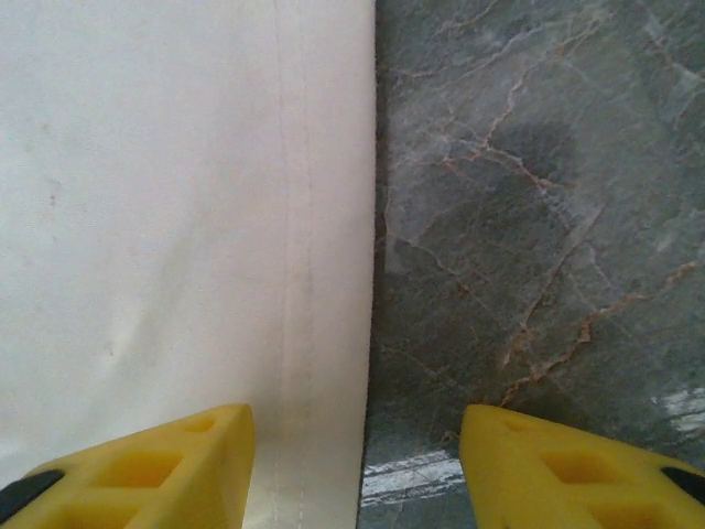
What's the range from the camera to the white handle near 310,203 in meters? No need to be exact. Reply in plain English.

This photo doesn't show any white handle.

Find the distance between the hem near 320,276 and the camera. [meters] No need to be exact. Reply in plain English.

Looking through the camera, the hem near 320,276 is about 0.09 meters away.

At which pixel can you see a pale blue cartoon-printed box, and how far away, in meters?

I can't spot any pale blue cartoon-printed box.

